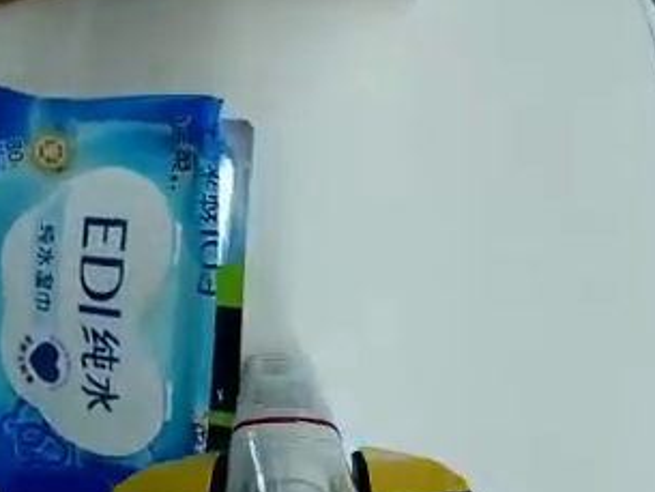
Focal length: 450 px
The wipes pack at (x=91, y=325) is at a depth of 0.15m.
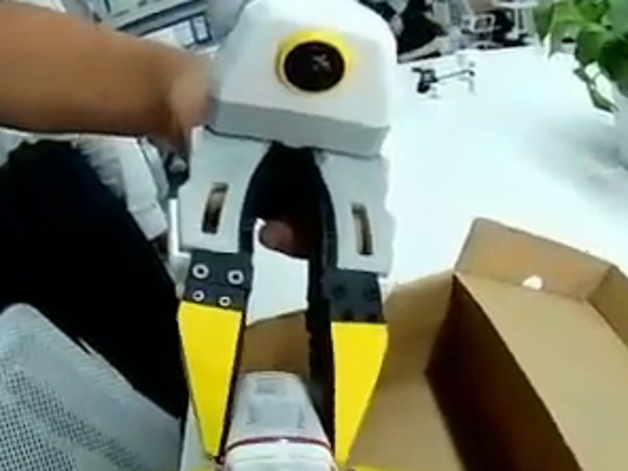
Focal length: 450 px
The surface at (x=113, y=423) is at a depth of 0.29m.
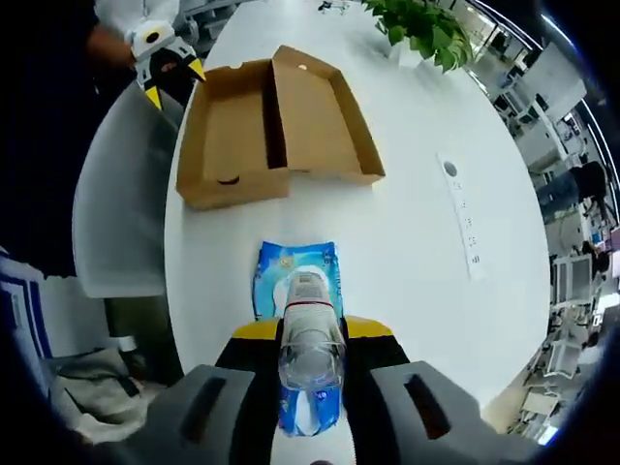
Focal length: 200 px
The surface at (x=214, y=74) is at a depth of 0.30m.
